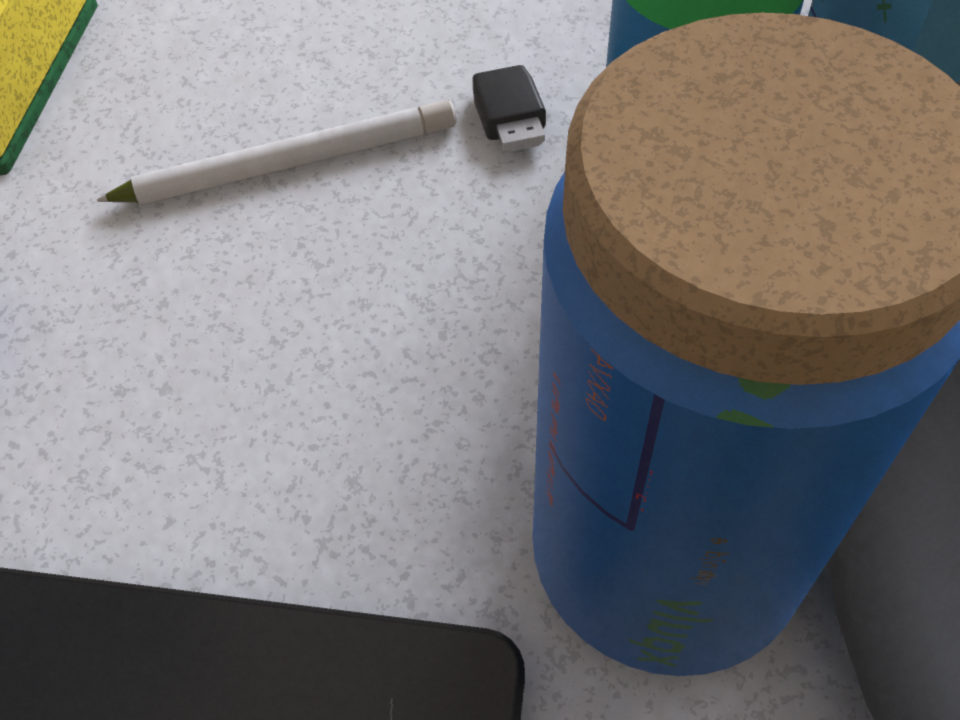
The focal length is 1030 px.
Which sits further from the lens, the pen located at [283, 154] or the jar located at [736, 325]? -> the pen
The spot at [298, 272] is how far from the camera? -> 31.0 centimetres
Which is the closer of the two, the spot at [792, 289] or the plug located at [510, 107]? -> the spot at [792, 289]
